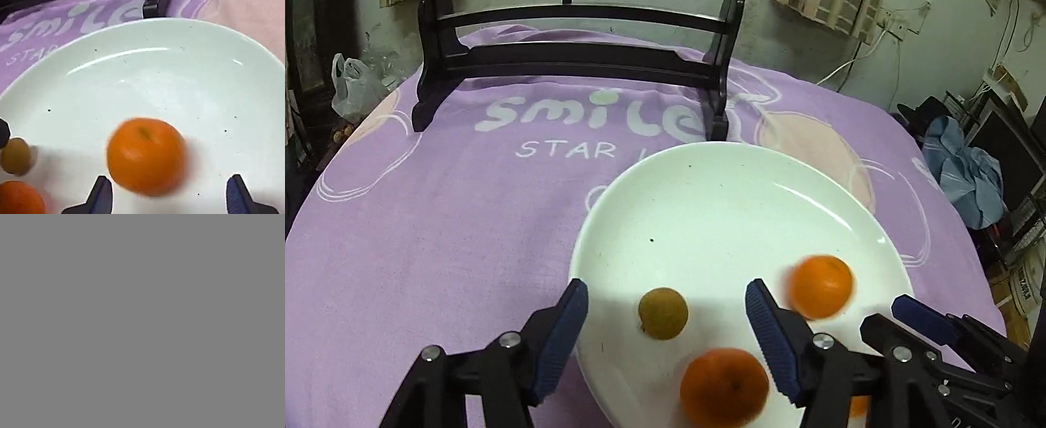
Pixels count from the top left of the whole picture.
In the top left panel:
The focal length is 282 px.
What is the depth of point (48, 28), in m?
0.345
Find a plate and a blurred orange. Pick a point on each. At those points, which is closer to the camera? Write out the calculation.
Plate: at (175, 68), depth ≈ 22.5 cm
Blurred orange: at (147, 155), depth ≈ 14.8 cm
Comparison: 14.8 < 22.5
Closer to the camera: blurred orange
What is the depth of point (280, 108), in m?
0.164
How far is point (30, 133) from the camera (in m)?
0.224
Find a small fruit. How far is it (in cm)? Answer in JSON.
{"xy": [16, 155], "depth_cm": 18.7}
